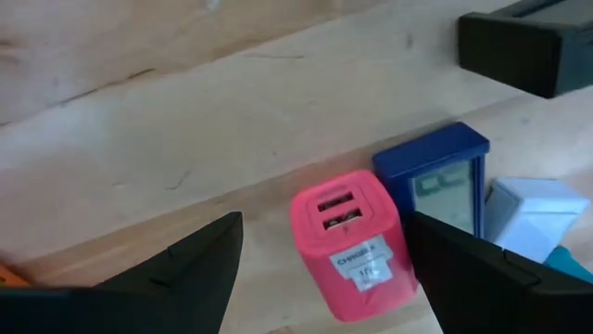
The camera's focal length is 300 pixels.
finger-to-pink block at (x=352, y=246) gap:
0.03 m.
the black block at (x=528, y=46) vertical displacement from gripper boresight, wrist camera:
0.06 m up.
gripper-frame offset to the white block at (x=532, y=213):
0.08 m right, then 0.00 m up, then 0.00 m forward.
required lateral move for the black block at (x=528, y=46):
Right.
